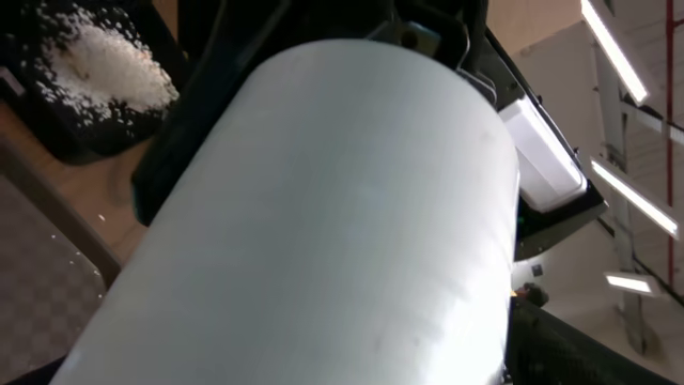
Depth check: which is nearer the camera, the spot at pixel [224, 19] or the spot at pixel [343, 235]? Reply in plain English. -> The spot at pixel [343, 235], by the look of it.
checking depth order, the spot at pixel [373, 31] or the spot at pixel [125, 36] nearer the camera? Reply in plain English. -> The closer one is the spot at pixel [373, 31].
How far is the spot at pixel [602, 138] from me, looking through this camera? Reply in plain English. -> It's roughly 142.1 inches from the lens.
